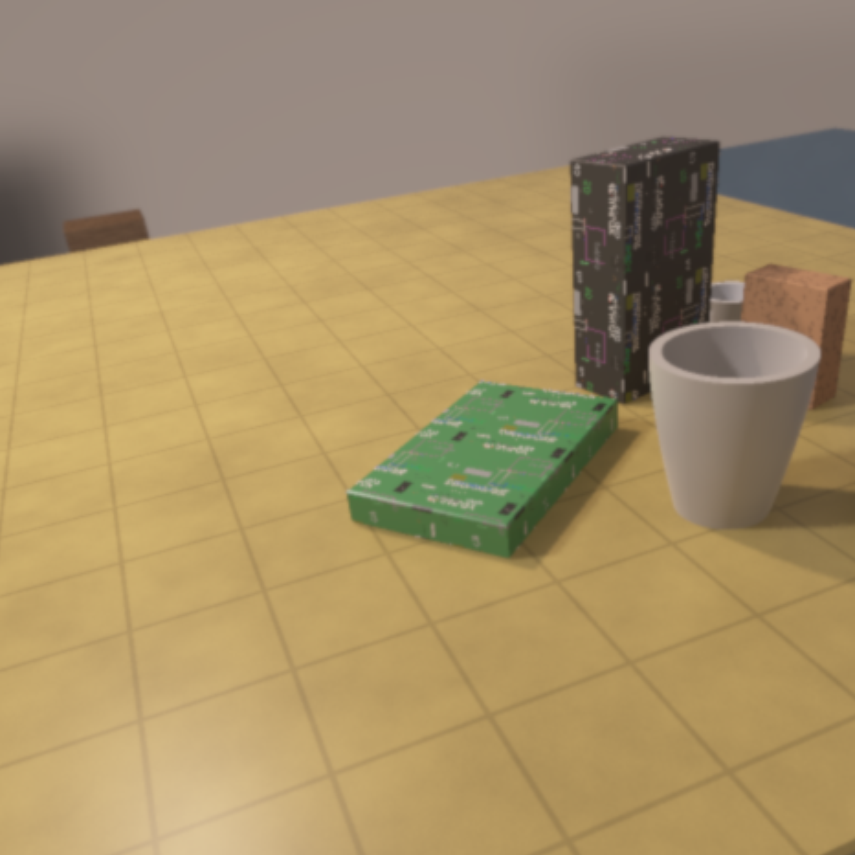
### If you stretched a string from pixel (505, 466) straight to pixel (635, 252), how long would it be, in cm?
13.3 cm.

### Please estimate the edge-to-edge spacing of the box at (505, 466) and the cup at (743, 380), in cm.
4.1 cm.

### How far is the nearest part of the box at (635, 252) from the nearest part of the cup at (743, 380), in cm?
7.6 cm.

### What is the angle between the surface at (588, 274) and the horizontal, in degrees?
90°.

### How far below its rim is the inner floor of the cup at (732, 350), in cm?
6.5 cm.

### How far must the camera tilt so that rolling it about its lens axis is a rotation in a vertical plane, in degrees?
26°.

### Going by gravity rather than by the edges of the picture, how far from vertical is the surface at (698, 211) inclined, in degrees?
0°.

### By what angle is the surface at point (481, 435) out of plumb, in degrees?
90°.

